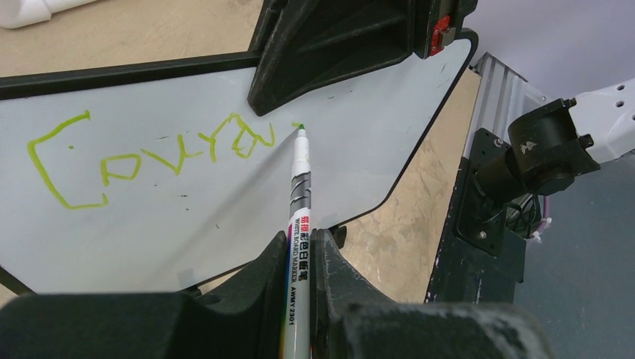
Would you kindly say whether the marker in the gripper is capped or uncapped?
The marker is uncapped, with its green tip exposed.

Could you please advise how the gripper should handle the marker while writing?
Hold the barrel firmly and press lightly.

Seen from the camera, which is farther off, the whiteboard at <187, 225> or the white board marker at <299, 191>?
whiteboard

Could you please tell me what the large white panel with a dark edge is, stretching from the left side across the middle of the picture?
It is a whiteboard with yellow-green writing on it.

